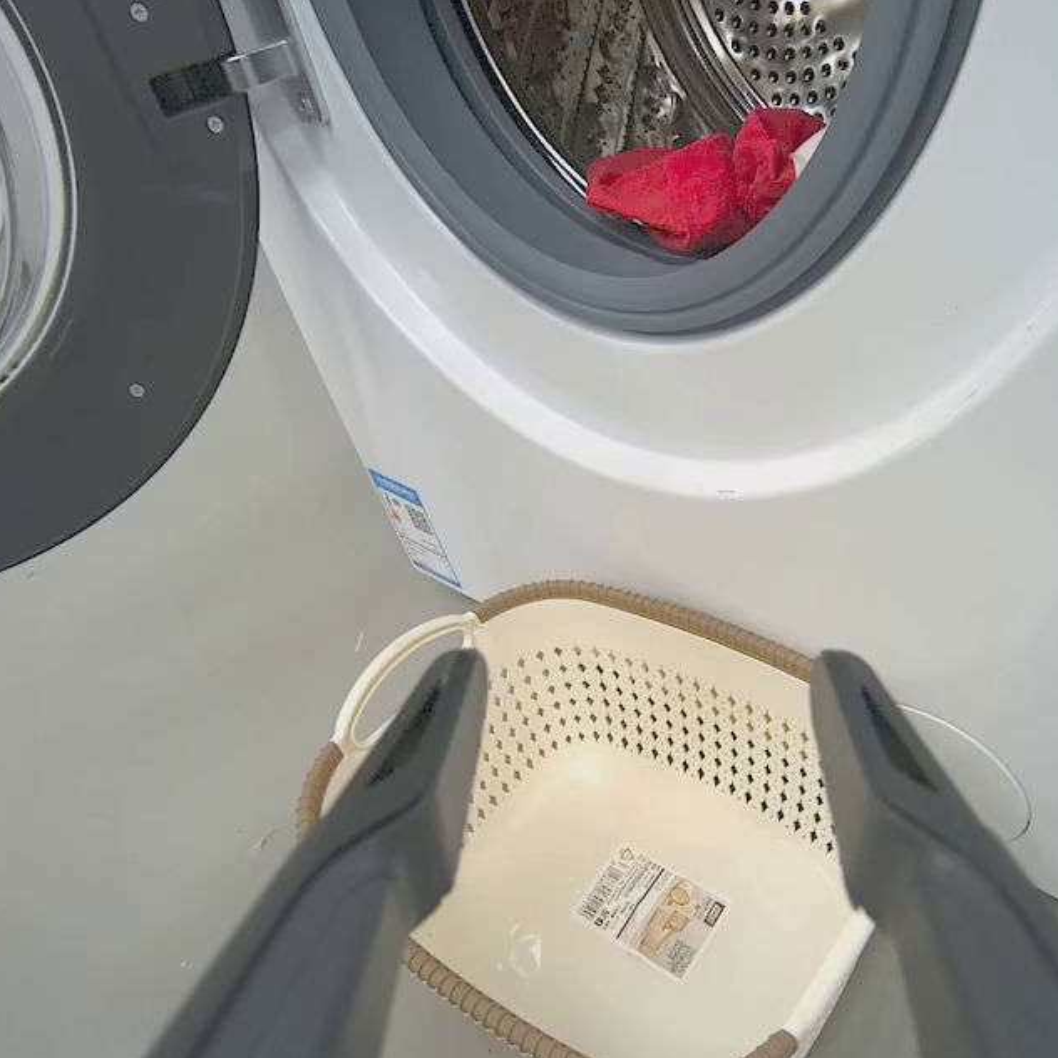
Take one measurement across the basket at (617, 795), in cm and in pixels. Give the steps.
Real size ≈ 23.4 cm
Edges: (498, 1035), (707, 617)
Size in pixels = sqrt((707 - 498)^2 + (1035 - 617)^2) = 467 px
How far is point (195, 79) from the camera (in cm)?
39.4
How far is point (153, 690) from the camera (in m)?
0.720
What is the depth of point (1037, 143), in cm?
23.1
